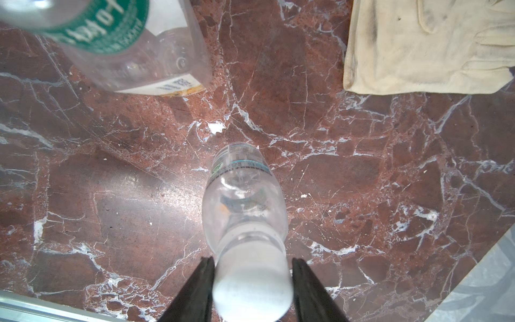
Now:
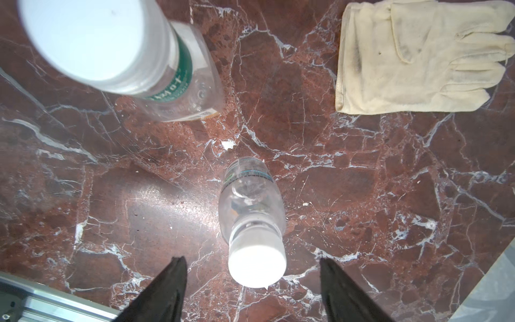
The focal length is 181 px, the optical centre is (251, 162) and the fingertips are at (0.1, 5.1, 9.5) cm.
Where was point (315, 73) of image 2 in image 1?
[322, 42]
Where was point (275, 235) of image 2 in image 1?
[274, 248]
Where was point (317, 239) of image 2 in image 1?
[314, 233]
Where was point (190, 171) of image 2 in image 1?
[171, 158]
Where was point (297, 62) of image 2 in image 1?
[301, 26]
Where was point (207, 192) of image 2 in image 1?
[192, 183]
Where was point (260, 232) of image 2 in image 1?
[256, 247]
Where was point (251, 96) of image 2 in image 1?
[244, 68]
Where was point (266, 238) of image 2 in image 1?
[264, 254]
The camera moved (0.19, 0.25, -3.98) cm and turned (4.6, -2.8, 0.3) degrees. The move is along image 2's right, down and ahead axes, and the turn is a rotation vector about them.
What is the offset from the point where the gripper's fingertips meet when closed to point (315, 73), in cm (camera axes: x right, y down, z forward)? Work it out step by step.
Same point in image 1: (322, 42)
Lens distortion: small
Corrected for the turn = (322, 42) rotated by (-4.6, 2.8, -0.3) degrees = (328, 59)
Parallax in y = 59 − 73 = -14 px
Pixels from centre = 59 − 162 = -103 px
Depth = (focal length × move down − pixels from centre × move ahead) / parallax = (181 × 0.25 − (-103) × (-3.98)) / (-14) = (45.25 − 409.94) / (-14) = -364.69 / (-14) = 26.0 cm
Right of the camera ≈ 9.2 cm
Down from the camera ≈ -11.9 cm
Offset = (right, down, depth) − fingertips = (9.2, -11.9, 26.0) − (0.1, 5.1, 9.5) = (9.1, -17.0, 16.5) cm
Between the fingers? no
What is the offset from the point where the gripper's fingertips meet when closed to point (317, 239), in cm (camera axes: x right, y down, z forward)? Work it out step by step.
Same point in image 1: (314, 233)
Lens distortion: small
Corrected for the turn = (314, 233) rotated by (-4.6, 2.8, -0.3) degrees = (327, 252)
Parallax in y = 252 − 239 = 13 px
Pixels from centre = 252 − 162 = 90 px
Depth = (focal length × move down − pixels from centre × move ahead) / parallax = (181 × 0.25 − 90 × (-3.98)) / 13 = (45.25 − (-358.2)) / 13 = 403.45 / 13 = 31.0 cm
Right of the camera ≈ 11.3 cm
Down from the camera ≈ 12.3 cm
Offset = (right, down, depth) − fingertips = (11.3, 12.3, 31.0) − (0.1, 5.1, 9.5) = (11.2, 7.2, 21.5) cm
Between the fingers? no
